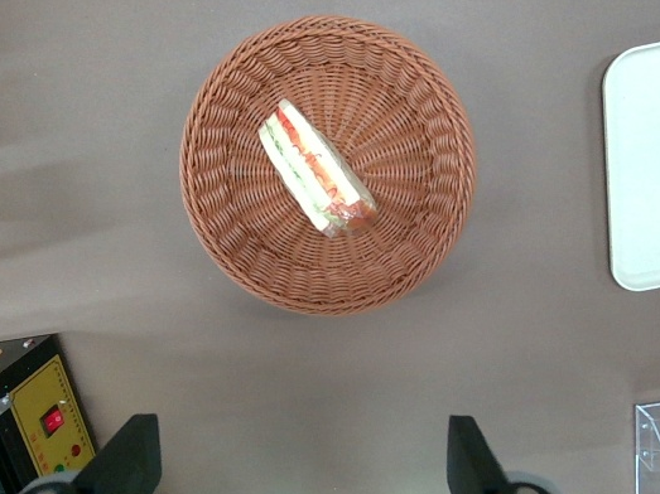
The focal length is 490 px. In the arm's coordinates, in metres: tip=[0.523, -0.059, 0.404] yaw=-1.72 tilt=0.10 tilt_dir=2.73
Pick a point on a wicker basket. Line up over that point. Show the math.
Wicker basket: pixel (367, 88)
Spot straight below the gripper: (339, 221)
Offset right in the picture ≈ 0.032 m
Offset up in the picture ≈ 0.140 m
Picture right, in the arm's axes = (cos(yaw), sin(yaw)) = (cos(-1.72), sin(-1.72)) = (-0.149, -0.989)
Picture up, in the arm's axes = (-sin(yaw), cos(yaw)) = (0.989, -0.149)
Move = offset right × picture right + offset up × picture up = 0.032 × (-0.149, -0.989) + 0.140 × (0.989, -0.149) = (0.134, -0.053) m
New position = tip + move = (0.523, -0.059) + (0.134, -0.053) = (0.657, -0.112) m
Length of the move = √(0.134² + (-0.053)²) = 0.144 m
Lined up already (within 0.02 m)? 0.144 ≥ 0.02, so no
